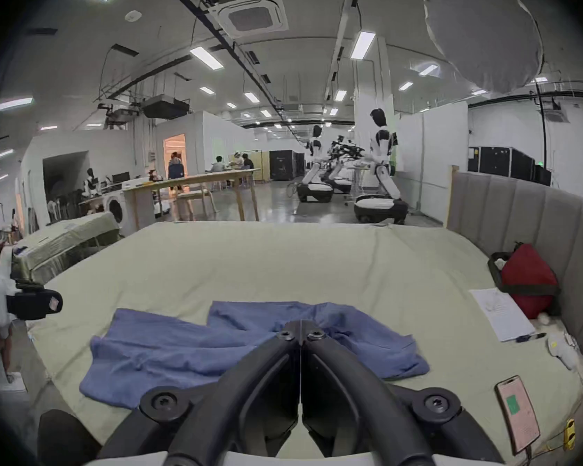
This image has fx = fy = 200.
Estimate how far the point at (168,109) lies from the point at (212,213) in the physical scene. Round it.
5.0 m

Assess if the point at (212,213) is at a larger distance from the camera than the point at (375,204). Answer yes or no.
yes

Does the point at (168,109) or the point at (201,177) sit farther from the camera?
the point at (168,109)

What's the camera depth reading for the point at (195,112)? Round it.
5.8 m

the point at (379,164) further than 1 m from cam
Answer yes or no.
yes

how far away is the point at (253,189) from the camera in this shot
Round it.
2.5 m

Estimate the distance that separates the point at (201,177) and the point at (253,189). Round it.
0.8 m

